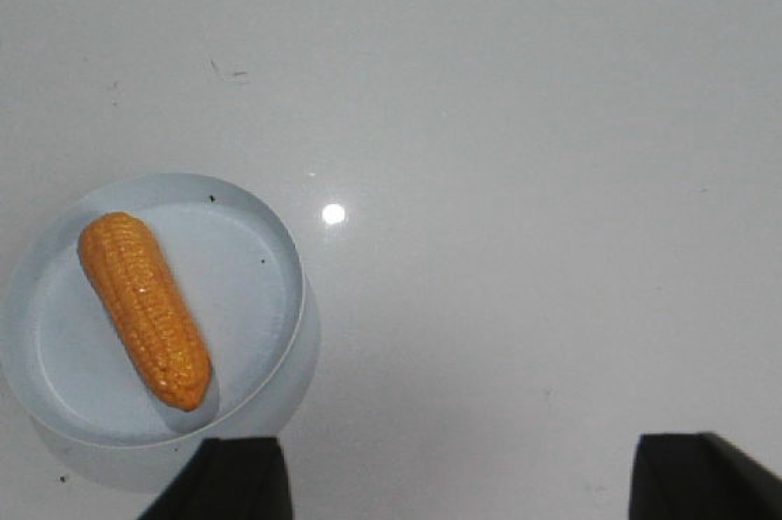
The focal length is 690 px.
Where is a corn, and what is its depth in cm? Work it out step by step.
Position in the image: (122, 259)
Edges: (101, 217), (196, 407)
Size in the image = √((196 − 101)² + (407 − 217)²) = 212 px
Actual size ≈ 13.0 cm
Distance = focal length × actual size / size in the image = 690 × 13.0 / 212 = 42.3 cm
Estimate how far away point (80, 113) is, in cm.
50.4
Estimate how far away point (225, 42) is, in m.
0.529
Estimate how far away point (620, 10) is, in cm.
54.0
